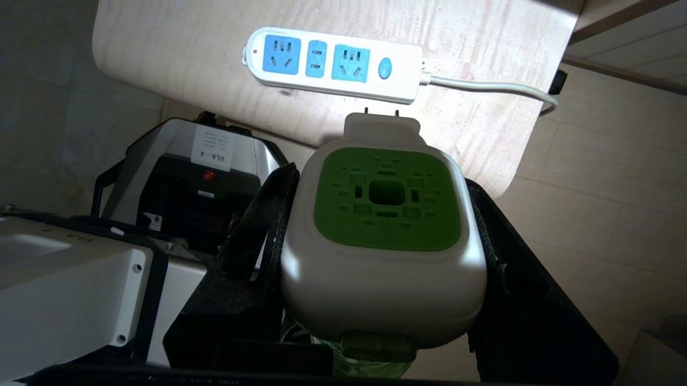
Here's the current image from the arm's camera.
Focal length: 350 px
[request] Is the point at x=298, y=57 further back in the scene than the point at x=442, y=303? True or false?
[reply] true
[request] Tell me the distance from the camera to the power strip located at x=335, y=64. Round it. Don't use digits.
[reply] thirty-five centimetres
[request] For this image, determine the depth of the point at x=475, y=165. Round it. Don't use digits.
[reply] forty centimetres
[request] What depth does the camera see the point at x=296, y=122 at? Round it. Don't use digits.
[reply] thirty-nine centimetres
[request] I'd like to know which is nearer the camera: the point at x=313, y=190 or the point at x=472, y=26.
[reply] the point at x=313, y=190
